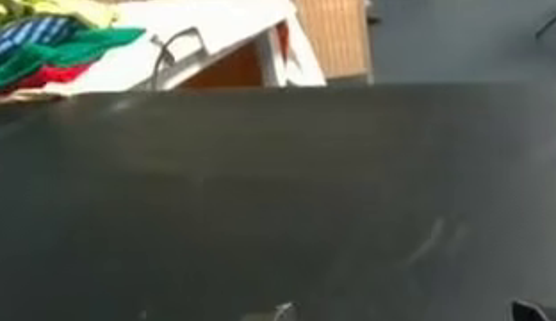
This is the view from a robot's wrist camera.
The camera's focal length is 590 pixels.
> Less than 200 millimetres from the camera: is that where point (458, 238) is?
no
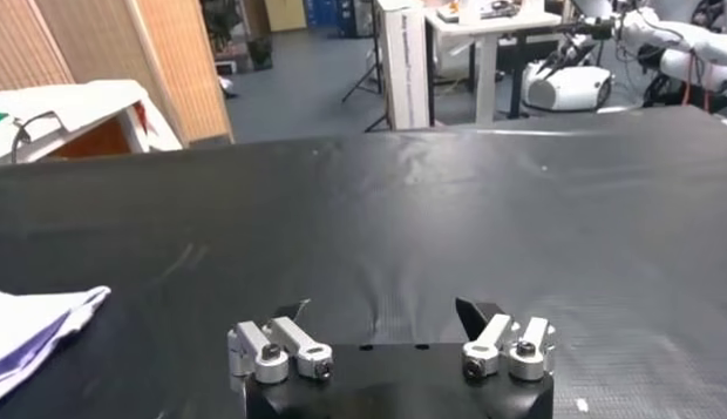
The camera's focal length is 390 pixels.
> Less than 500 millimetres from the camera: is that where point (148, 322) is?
yes
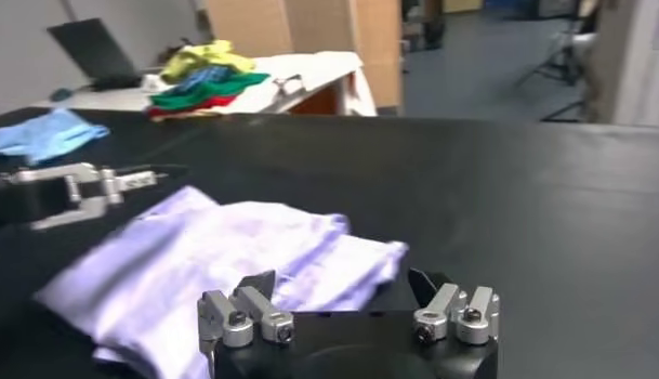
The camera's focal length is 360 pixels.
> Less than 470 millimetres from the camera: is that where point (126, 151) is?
no
